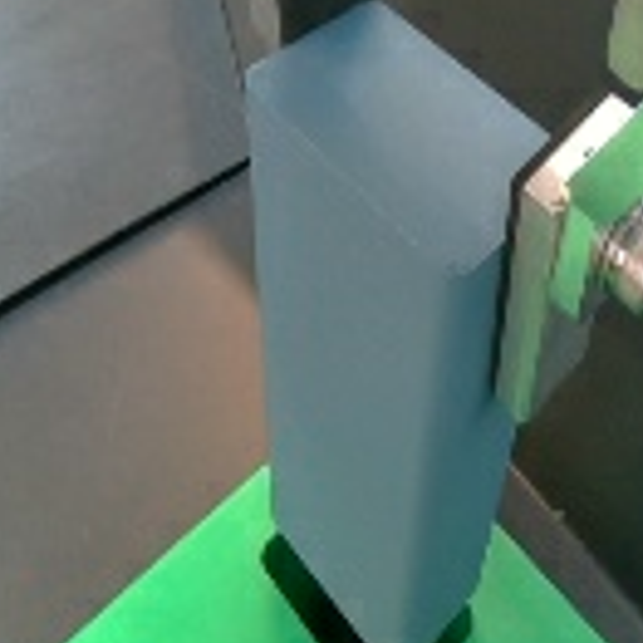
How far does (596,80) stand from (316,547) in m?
0.135

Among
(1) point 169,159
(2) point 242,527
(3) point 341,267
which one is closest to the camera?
(3) point 341,267

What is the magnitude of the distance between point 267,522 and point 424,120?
0.381 feet

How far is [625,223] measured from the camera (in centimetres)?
10.5

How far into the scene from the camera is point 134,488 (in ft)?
0.937

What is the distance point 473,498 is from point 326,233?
0.182ft

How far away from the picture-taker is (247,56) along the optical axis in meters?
0.377

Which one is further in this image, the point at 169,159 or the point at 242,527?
the point at 169,159

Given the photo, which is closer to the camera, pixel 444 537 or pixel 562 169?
pixel 562 169

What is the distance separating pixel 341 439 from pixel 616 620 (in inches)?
5.58

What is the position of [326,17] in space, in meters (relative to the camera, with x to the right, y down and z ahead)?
(0.001, -0.040, 0.140)

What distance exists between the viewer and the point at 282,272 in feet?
0.480

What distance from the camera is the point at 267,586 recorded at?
8.05 inches

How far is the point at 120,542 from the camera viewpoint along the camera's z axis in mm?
274

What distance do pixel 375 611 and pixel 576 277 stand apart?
0.287 ft

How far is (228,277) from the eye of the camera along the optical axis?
0.343m

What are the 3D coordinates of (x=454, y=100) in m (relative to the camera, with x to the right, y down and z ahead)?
(0.022, -0.027, 0.128)

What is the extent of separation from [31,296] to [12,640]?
0.407ft

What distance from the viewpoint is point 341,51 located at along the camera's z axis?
136mm

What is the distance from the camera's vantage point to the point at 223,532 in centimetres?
21.4

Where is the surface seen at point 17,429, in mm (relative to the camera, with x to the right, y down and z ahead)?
(-117, 32, 304)

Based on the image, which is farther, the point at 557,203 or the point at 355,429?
the point at 355,429

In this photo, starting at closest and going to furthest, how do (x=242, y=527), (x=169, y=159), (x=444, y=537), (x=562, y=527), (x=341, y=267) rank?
(x=341, y=267) → (x=444, y=537) → (x=242, y=527) → (x=562, y=527) → (x=169, y=159)
